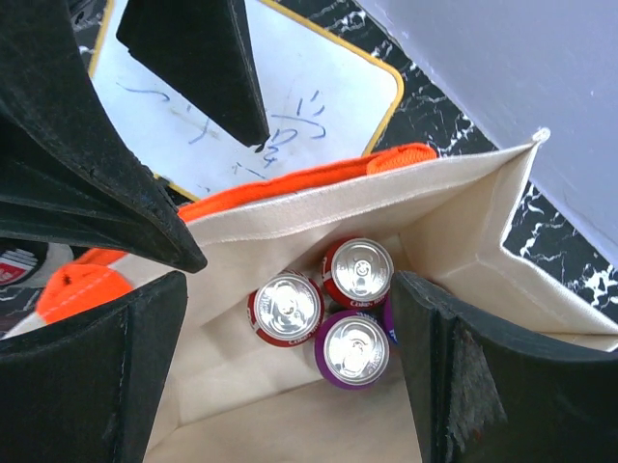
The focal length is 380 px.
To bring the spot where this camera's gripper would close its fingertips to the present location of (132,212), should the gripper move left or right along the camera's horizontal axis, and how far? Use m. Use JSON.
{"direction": "left", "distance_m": 0.046}

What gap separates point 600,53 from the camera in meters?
0.355

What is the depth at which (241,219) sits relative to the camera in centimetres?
19.3

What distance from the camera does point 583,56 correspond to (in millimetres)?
367

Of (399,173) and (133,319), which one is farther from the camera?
(399,173)

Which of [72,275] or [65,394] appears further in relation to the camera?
[72,275]

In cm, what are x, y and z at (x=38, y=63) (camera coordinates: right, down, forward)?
(-4.8, -3.0, 6.6)

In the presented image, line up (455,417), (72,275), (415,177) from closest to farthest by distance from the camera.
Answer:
(455,417) < (72,275) < (415,177)

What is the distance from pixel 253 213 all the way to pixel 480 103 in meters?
0.419

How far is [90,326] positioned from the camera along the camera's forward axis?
0.086m

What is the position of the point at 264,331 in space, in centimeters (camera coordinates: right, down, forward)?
(-3.6, 7.7, 30.3)

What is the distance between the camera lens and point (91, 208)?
112 mm

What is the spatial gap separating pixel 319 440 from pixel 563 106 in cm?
42.1

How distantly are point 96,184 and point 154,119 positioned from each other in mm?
341

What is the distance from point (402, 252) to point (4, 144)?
38.1 cm

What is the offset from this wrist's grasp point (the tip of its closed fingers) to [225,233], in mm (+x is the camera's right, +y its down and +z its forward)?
(-36, -17, 51)

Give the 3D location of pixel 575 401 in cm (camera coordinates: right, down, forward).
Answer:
(3.8, 2.4, 5.4)

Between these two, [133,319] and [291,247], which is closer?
[133,319]

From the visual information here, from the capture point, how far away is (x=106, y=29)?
0.378 metres

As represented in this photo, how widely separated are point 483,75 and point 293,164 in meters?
0.273

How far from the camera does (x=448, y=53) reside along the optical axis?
0.483m

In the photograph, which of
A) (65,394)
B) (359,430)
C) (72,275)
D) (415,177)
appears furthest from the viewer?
(359,430)

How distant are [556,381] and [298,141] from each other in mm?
342

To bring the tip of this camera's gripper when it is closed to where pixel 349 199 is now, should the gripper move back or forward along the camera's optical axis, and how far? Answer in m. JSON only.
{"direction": "forward", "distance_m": 0.053}

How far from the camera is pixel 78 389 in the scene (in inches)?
2.96

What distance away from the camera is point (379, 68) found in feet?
1.129

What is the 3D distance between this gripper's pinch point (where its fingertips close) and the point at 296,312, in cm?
16.5
